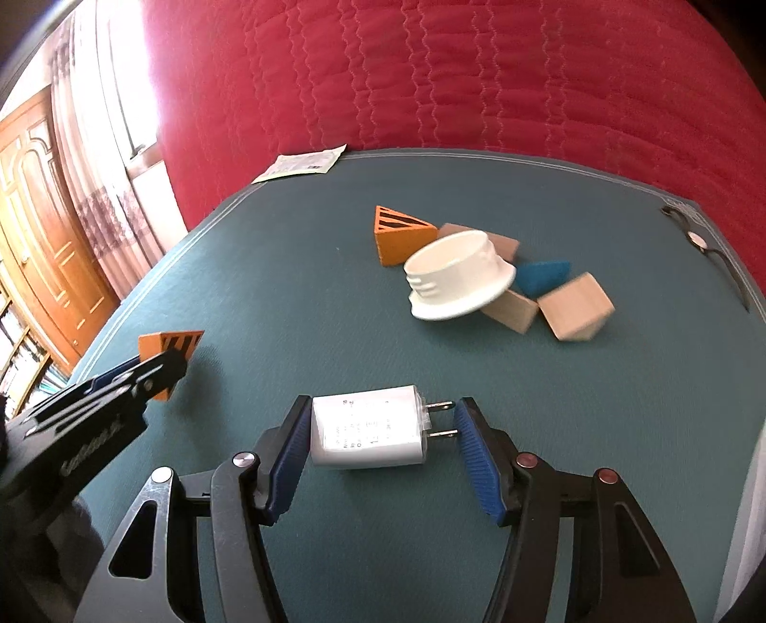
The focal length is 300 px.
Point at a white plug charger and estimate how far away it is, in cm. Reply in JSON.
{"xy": [369, 432], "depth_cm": 10.6}
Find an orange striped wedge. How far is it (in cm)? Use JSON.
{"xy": [403, 235], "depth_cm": 19.1}
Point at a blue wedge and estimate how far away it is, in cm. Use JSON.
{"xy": [544, 275], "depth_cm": 16.3}
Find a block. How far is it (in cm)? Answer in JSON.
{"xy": [169, 343], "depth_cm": 14.5}
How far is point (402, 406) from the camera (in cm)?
11.0
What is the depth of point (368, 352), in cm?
16.4
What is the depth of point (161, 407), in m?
0.156
